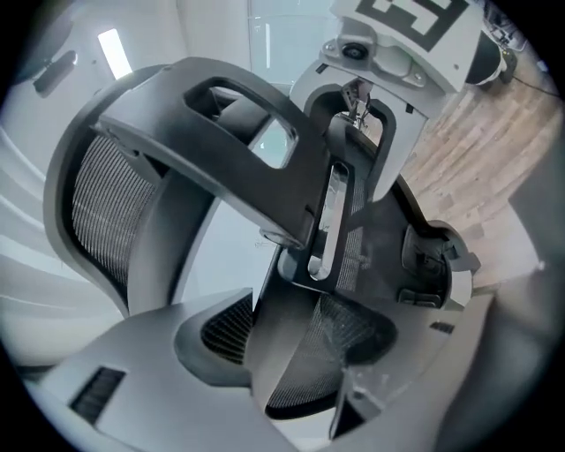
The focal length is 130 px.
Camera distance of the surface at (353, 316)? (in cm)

6.9 cm

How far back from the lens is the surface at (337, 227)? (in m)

0.111 m

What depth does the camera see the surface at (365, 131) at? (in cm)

261.7 cm

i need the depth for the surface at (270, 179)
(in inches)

2.1 in

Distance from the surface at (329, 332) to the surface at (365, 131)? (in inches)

157.0 in

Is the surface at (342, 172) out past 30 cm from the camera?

No

